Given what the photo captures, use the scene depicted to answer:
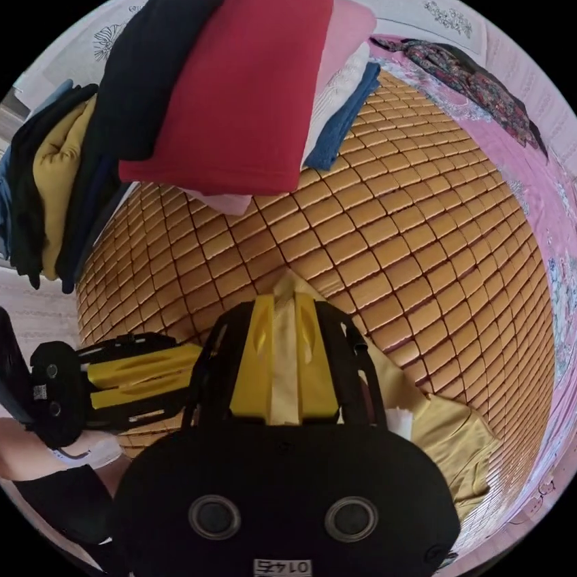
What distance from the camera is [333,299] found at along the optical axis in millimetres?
188

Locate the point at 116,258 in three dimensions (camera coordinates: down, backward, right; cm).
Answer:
(-5.6, -25.1, -30.0)

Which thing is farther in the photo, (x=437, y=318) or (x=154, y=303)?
(x=154, y=303)

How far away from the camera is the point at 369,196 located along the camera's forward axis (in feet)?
0.654

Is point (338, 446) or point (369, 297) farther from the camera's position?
point (369, 297)

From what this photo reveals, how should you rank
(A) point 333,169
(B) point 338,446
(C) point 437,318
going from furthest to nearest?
(A) point 333,169, (C) point 437,318, (B) point 338,446

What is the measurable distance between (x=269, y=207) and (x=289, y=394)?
0.691ft

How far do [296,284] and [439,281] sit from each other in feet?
0.529

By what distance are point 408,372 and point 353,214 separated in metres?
0.182

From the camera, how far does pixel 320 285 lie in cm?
19.2

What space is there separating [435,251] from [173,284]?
12.70 inches

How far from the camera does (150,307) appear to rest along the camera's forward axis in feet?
0.730

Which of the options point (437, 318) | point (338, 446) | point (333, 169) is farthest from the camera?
point (333, 169)

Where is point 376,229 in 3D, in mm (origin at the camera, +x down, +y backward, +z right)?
(-65, -193, 97)

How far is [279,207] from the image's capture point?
21.3 cm

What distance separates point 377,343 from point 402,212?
0.151 metres

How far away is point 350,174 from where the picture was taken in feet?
0.679

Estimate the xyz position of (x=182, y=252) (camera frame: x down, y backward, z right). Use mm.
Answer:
(-49, -226, -139)

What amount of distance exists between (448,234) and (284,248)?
0.659 ft

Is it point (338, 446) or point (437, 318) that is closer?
point (338, 446)

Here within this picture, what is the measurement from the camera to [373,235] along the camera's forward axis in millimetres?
192

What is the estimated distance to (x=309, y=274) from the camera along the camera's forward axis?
19.6 cm

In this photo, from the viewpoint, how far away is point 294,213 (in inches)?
8.24
